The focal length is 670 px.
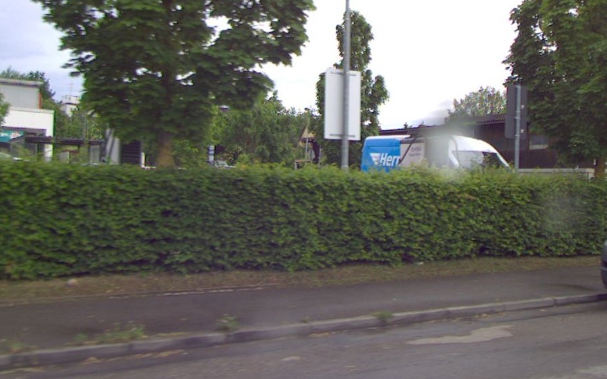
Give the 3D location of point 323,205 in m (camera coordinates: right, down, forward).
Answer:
(0.32, 0.24, 10.75)

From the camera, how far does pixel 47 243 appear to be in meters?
8.77

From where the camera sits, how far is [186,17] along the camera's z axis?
8683mm

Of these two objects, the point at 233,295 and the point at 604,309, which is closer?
the point at 604,309

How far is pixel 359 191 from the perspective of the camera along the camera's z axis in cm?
1103

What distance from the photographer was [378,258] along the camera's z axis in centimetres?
1147

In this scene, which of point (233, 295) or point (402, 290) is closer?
point (402, 290)

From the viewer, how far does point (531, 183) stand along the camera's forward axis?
43.3 ft

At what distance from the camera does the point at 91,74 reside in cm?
917

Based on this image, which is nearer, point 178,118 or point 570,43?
point 178,118

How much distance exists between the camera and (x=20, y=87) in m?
40.9

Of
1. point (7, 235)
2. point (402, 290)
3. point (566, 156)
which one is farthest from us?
point (566, 156)

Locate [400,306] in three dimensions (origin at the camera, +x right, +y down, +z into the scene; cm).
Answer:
(120, 139, 830)

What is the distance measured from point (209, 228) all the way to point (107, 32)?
302 centimetres

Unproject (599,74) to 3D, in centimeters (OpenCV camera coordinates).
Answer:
(585, -219, 1323)

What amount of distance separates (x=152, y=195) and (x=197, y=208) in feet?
2.25

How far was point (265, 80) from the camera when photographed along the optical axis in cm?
927

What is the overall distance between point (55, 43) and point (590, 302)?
8.30 meters

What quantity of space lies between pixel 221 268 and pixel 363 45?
26.3 metres

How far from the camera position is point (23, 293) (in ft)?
26.8

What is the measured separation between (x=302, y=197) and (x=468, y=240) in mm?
3713

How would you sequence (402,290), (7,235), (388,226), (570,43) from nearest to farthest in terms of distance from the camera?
(7,235) < (402,290) < (388,226) < (570,43)

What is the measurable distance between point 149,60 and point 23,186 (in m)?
2.63
